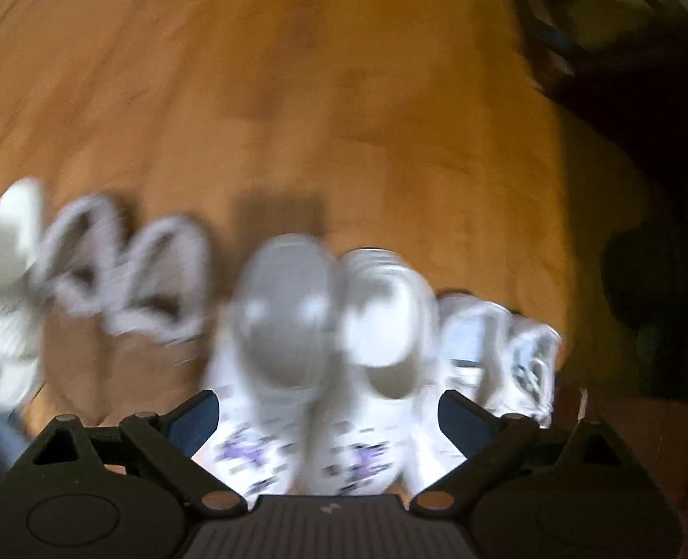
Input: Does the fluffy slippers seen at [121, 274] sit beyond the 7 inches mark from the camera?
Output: Yes
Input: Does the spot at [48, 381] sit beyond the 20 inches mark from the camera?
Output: No
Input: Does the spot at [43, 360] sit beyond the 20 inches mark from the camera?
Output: No
